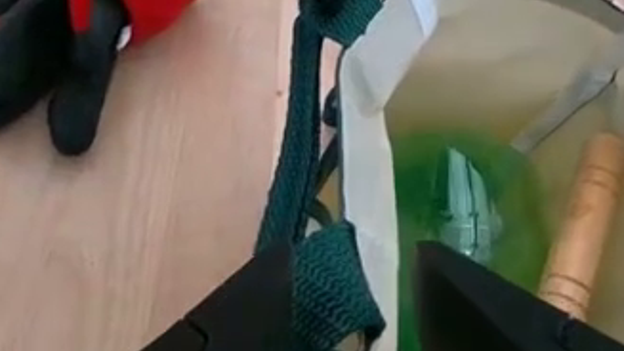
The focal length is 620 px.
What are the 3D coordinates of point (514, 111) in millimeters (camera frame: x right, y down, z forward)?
(80, -25, 246)

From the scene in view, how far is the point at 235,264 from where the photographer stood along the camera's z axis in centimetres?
28.0

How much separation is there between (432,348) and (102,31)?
0.247 metres

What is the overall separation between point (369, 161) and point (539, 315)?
8.1 centimetres

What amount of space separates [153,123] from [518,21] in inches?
7.16

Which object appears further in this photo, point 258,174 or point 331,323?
point 258,174

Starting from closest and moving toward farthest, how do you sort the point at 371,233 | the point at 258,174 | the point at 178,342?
the point at 178,342
the point at 371,233
the point at 258,174

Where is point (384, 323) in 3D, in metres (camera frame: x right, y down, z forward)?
(0.014, 0.028, 0.118)

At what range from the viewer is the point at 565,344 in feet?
0.226

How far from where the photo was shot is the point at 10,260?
254 mm

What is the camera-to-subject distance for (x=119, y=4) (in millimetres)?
300

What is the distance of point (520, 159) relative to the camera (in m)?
0.252

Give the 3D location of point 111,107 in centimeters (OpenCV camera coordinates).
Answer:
(-10.3, -3.5, 31.4)

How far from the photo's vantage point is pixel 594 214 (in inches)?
8.67

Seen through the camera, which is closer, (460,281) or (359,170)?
(460,281)

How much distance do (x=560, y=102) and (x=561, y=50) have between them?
21 millimetres

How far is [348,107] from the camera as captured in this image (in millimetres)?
161

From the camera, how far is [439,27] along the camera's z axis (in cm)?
22.3

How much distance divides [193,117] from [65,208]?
8.2 centimetres

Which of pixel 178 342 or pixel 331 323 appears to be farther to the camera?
pixel 331 323

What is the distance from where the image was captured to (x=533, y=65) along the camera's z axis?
0.773ft

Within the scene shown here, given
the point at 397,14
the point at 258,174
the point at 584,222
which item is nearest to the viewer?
the point at 397,14

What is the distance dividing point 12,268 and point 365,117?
172mm
